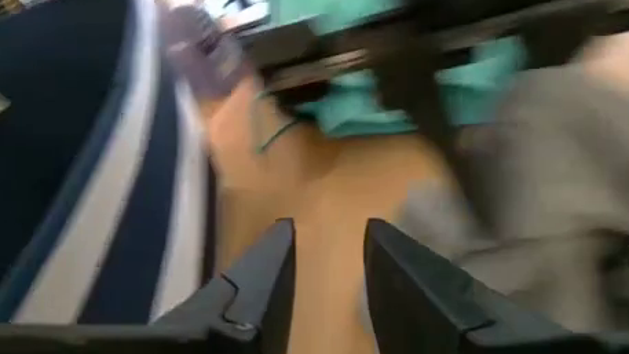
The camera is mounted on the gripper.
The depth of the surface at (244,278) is 74mm.
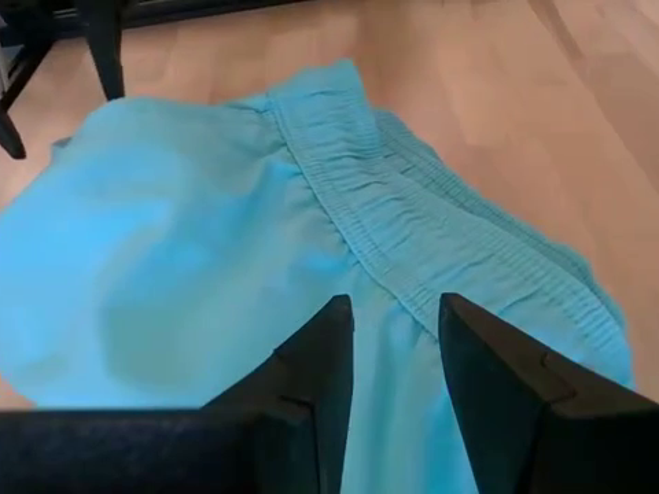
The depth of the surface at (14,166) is 357mm.
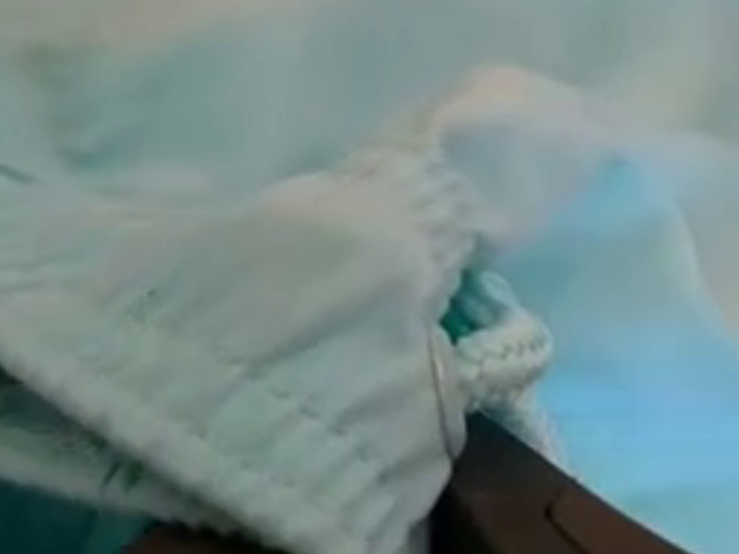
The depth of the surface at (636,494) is 195mm.
